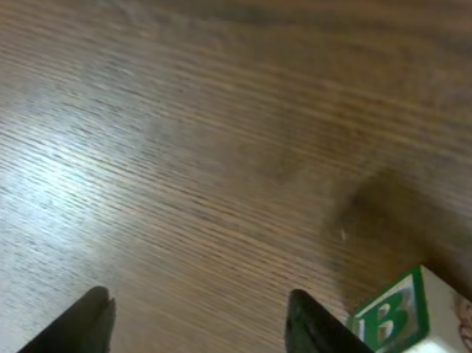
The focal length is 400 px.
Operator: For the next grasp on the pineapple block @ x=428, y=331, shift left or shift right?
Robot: Confirmed: right.
